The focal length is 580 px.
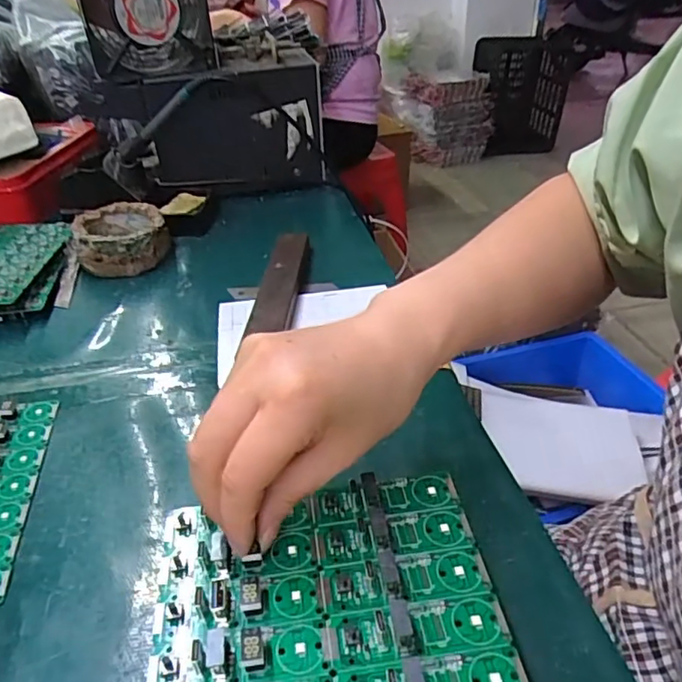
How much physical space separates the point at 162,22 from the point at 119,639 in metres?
0.53

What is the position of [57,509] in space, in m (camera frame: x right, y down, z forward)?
(-0.162, 0.096, 0.329)

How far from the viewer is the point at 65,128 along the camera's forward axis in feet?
2.32

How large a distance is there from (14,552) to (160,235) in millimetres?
313

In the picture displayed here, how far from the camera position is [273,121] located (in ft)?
2.05

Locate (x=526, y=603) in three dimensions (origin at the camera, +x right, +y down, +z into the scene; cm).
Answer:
(8.8, 12.5, 27.8)

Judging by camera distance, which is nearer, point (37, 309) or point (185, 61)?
point (37, 309)

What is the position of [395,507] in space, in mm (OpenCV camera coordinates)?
(25, 78, 273)

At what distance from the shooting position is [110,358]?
17.25 inches

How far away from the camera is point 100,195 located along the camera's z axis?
581 millimetres

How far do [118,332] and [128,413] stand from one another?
0.10m

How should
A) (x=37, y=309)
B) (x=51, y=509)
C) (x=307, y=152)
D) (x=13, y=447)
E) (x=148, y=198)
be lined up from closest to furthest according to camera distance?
(x=51, y=509), (x=13, y=447), (x=37, y=309), (x=148, y=198), (x=307, y=152)

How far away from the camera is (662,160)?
0.25 m

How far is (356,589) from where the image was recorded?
240 millimetres

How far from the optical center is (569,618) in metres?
0.27

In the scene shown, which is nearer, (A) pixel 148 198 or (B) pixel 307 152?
(A) pixel 148 198

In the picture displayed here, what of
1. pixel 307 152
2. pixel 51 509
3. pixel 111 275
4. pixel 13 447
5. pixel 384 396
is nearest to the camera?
pixel 384 396

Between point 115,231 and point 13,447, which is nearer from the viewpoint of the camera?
point 13,447

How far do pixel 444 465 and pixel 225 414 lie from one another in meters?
0.17

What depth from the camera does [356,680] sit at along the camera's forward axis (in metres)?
0.21

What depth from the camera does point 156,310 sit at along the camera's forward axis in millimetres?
489

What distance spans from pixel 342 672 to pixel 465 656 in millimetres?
46

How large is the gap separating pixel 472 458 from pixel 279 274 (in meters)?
0.23
